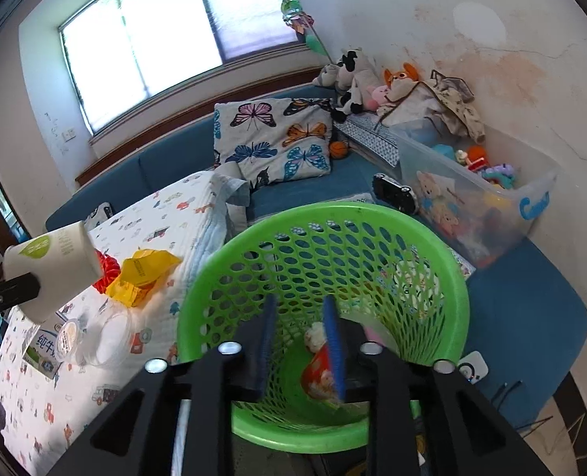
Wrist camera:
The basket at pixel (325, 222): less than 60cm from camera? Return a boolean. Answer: True
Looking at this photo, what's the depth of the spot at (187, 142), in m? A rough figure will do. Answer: Around 1.14m.
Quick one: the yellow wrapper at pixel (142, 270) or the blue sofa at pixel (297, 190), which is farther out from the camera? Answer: The blue sofa.
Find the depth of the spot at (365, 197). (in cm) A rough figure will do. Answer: Around 81cm.
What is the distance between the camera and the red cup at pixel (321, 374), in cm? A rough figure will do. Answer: Around 26cm.
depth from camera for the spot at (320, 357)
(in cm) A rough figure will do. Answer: Around 28cm.
